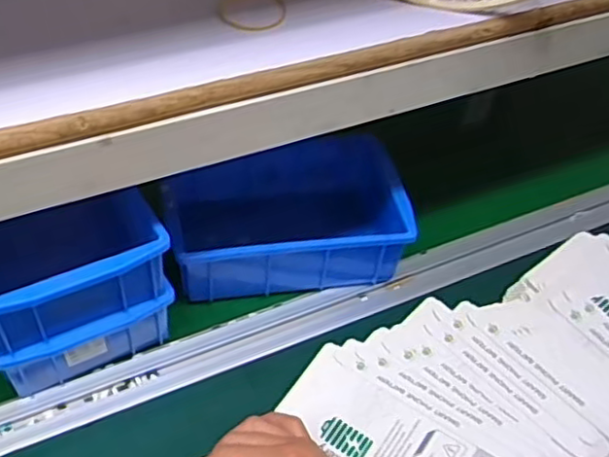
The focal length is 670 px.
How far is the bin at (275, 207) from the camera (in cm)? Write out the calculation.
Edges: (172, 246), (410, 198)
Real size ≈ 21.2 cm
Size in the image = sqrt((410 - 172)^2 + (246 - 198)^2) = 243 px
Distance = focal length * real size / size in the image = 670 * 21.2 / 243 = 58.5 cm
